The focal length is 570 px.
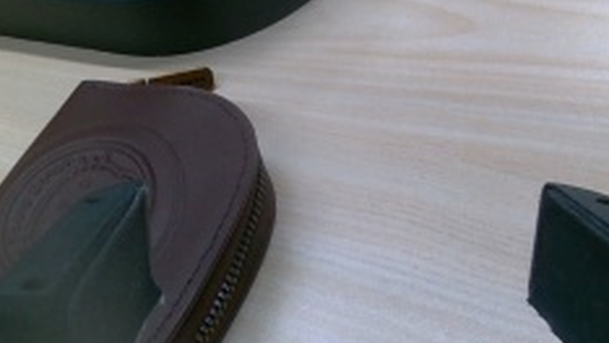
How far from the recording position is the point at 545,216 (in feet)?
0.306

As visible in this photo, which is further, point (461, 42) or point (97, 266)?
point (461, 42)

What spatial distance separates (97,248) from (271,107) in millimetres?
130

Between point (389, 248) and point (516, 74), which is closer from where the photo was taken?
point (389, 248)

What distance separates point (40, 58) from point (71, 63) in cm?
1.9

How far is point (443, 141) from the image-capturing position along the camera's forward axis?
17.8cm

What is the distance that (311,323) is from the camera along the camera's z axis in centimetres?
15.5

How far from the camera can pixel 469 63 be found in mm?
193

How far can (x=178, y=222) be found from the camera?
15.1 centimetres

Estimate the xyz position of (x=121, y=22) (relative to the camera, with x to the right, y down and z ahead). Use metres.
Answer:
(-0.071, -0.058, 0.217)

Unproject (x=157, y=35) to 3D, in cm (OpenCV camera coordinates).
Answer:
(-5.7, -5.3, 21.9)

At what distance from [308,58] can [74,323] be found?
0.158 m

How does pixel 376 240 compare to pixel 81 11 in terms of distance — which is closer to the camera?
pixel 376 240

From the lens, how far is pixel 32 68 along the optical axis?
245 mm

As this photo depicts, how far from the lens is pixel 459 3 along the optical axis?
209 millimetres

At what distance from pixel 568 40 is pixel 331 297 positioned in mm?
116

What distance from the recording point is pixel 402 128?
18.4 centimetres
